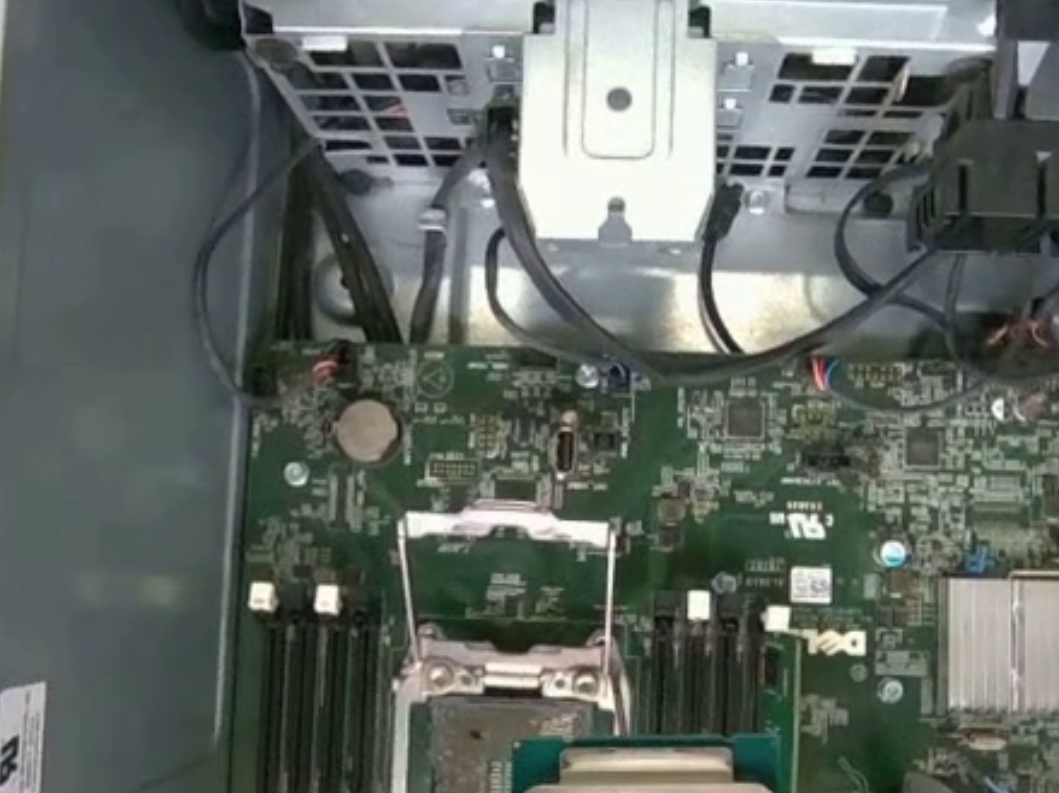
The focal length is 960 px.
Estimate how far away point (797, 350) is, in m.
0.30
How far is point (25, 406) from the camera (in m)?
0.20
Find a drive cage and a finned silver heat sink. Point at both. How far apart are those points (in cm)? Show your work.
Drive cage: pixel (625, 49), depth ≈ 23.8 cm
Finned silver heat sink: pixel (1014, 639), depth ≈ 29.8 cm
Difference across the image ≈ 20.0 cm
Depth difference = 29.8 - 23.8 = 6.0 cm
Straight-line distance = √(difference across the image² + depth difference²) = √(20.0² + 6.0²) = 20.9 cm
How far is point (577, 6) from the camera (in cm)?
23.9
